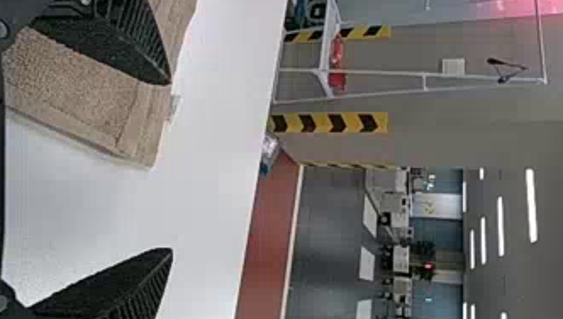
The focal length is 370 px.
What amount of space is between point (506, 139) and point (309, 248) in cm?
208.1

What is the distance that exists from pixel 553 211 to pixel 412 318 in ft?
34.01

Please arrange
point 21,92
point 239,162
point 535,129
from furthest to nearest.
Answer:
point 535,129 > point 239,162 > point 21,92

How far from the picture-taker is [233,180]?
1.419 feet

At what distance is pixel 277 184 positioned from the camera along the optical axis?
109.23 inches

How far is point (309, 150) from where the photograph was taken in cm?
265.7

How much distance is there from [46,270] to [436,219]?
15097 millimetres

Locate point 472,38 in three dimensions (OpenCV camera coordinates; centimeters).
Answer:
(112.8, -71.8, 208.8)

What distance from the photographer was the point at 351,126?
2207 millimetres

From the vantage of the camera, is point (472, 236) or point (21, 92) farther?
point (472, 236)

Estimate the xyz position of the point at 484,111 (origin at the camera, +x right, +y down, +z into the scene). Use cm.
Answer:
(110.6, -26.4, 191.9)

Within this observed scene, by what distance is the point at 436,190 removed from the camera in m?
13.98

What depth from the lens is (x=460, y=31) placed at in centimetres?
213.1

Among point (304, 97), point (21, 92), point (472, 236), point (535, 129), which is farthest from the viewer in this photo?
point (472, 236)

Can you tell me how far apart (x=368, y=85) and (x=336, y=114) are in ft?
0.87

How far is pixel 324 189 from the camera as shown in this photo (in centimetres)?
403.2

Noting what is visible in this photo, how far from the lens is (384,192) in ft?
27.14

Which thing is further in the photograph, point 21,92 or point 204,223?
point 204,223

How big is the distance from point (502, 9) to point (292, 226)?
84.70 inches

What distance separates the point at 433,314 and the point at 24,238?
50.460ft

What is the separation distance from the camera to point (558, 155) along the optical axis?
6.998ft

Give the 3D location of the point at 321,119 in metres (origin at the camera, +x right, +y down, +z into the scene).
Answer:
(0.250, -0.245, 2.268)

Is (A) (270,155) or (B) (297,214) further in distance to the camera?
(B) (297,214)
